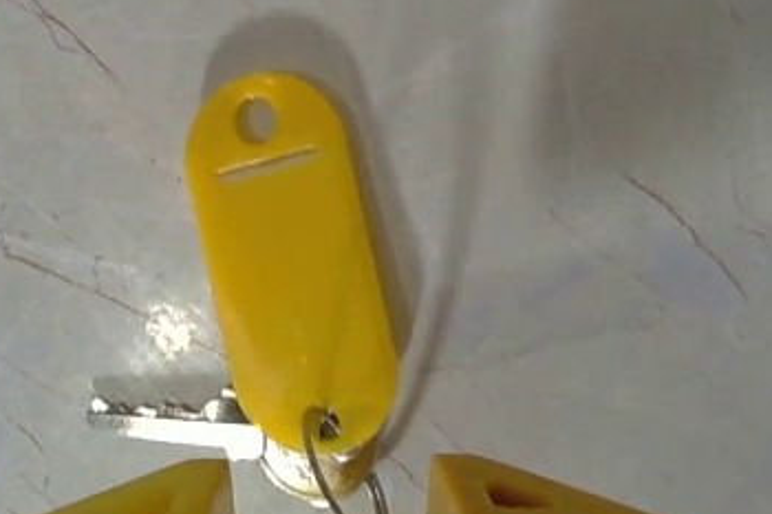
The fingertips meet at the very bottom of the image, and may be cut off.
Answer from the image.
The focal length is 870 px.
Q: How far forward, along the gripper's axis, is the yellow plastic tag near x=283, y=221 from the tips of the jaws, in inches? A rough figure will do. Number only.
A: 1
Q: To center the gripper's aim on the yellow plastic tag near x=283, y=221, which vertical direction in the camera picture?
A: up
